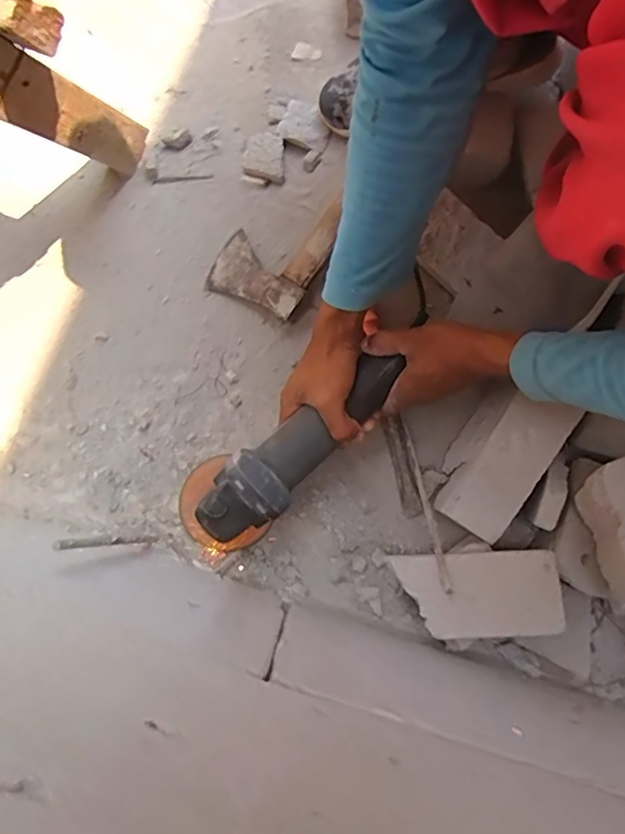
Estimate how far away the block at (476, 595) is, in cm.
51.9
